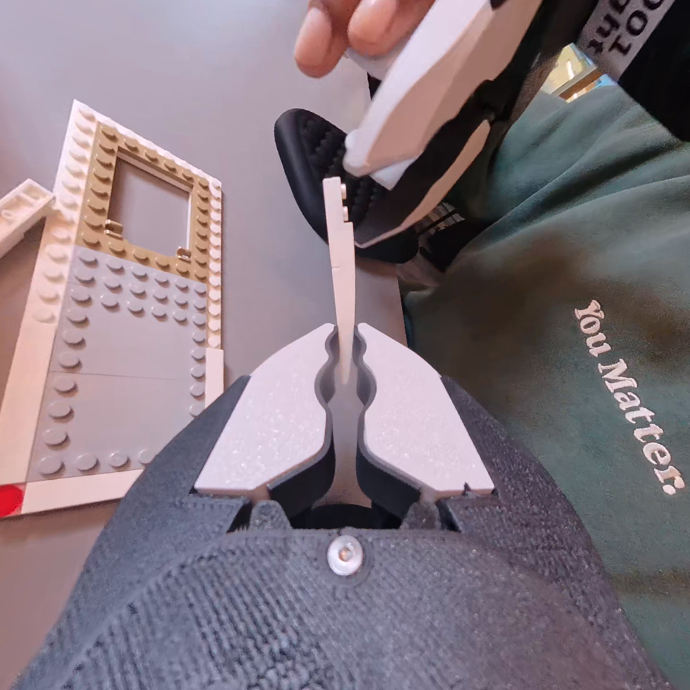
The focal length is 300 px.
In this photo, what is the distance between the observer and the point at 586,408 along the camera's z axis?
200 millimetres

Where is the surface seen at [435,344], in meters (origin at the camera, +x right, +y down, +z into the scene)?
(0.083, 0.000, 0.276)

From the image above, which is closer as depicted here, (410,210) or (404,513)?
(404,513)

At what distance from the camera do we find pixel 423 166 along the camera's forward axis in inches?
5.55

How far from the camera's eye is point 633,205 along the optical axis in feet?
0.738

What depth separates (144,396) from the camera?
0.113 meters

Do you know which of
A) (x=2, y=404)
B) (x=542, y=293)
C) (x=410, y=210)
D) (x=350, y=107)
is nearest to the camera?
(x=2, y=404)

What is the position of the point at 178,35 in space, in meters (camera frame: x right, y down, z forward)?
(-0.106, -0.198, 0.198)

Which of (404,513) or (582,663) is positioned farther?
(404,513)

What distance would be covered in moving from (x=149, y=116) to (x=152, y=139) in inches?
0.57

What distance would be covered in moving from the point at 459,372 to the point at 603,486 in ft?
0.375

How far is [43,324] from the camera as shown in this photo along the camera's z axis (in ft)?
0.326

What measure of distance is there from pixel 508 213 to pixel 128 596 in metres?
0.370

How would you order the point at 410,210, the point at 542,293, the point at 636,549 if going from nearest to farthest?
the point at 410,210, the point at 636,549, the point at 542,293

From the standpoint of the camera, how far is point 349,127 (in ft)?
1.162

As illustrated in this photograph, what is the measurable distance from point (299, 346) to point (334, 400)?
9.0 cm

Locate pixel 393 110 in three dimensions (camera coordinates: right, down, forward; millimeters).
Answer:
(15, -70, 91)

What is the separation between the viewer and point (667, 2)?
0.117m

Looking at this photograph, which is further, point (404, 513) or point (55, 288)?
point (55, 288)

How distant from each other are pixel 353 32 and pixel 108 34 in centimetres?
15.3

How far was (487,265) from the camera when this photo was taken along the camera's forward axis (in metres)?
0.273

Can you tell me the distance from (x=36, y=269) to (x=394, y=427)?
130 millimetres

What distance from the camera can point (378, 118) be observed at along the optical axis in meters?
0.092
